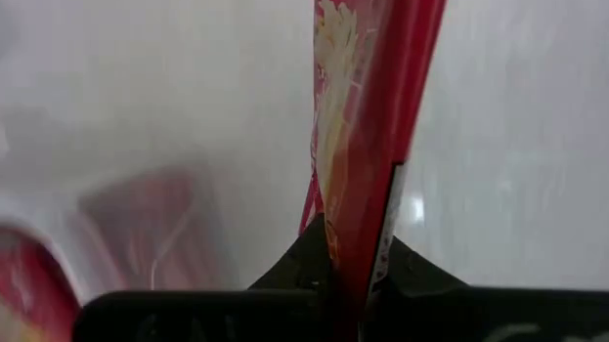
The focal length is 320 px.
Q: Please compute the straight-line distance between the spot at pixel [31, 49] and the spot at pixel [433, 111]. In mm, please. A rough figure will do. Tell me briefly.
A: Just about 305 millimeters.
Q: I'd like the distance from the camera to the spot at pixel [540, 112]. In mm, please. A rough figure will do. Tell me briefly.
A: I'd estimate 213 millimeters.
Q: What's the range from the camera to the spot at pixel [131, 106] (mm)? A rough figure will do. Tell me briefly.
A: Depth: 245 millimeters.
